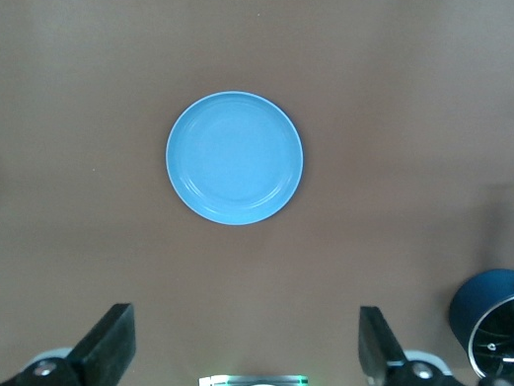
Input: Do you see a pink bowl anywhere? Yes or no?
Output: no
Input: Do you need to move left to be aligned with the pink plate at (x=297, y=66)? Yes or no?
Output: pink plate not visible
Input: Based on this wrist cam shot, is the blue plate at (x=235, y=159) left of where the TCP is now? Yes or no?
Output: yes
